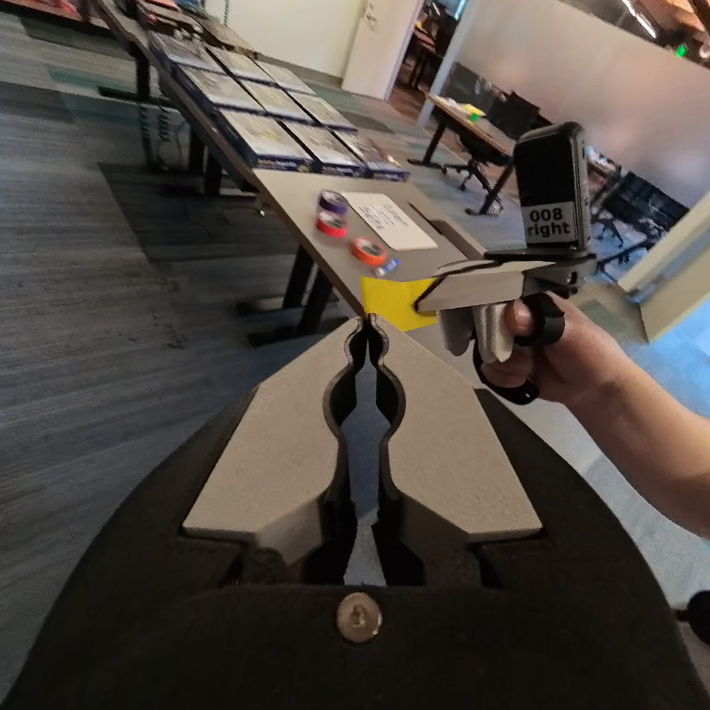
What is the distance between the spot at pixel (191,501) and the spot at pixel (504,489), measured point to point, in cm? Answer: about 5.8 centimetres
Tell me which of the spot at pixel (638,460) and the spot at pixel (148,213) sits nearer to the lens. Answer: the spot at pixel (638,460)
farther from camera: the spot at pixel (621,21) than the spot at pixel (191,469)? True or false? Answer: true
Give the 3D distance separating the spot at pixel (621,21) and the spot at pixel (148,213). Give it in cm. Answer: about 514.5 centimetres
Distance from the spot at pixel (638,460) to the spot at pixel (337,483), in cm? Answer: about 29.7 centimetres
